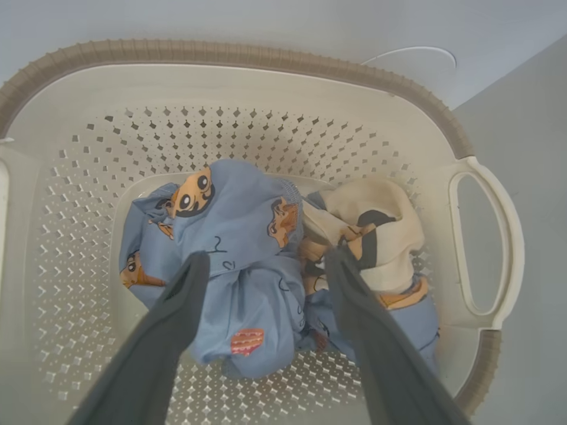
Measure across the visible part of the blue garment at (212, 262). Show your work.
True size ≈ 10.8 cm
Endpoints: (209, 167), (215, 358)
Size in pixels = √((215 - 209)² + (358 - 167)²) = 191 px
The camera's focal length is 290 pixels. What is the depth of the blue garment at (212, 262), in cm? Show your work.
Depth = focal length × true size / size in pixels = 290 × 10.8 / 191 = 16.4 cm
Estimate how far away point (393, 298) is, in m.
0.16
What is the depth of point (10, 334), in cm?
13.5
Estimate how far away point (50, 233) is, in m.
0.17
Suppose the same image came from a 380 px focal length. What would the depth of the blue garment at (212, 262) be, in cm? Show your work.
Depth = focal length × true size / size in pixels = 380 × 10.8 / 191 = 21.5 cm
